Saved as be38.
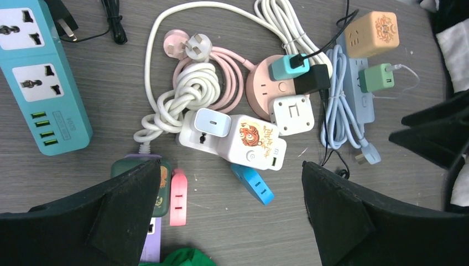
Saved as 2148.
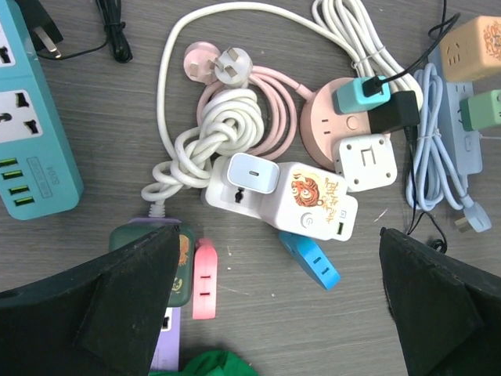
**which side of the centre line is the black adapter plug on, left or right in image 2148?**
Right.

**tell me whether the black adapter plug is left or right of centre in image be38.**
Right.

